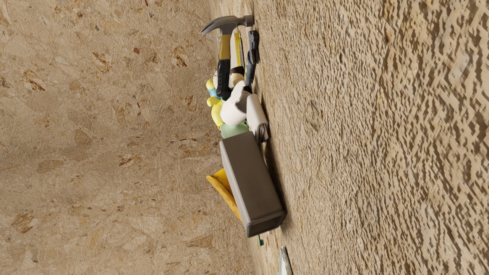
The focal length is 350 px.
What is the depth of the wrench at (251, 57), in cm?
89.4
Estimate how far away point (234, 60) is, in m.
1.127
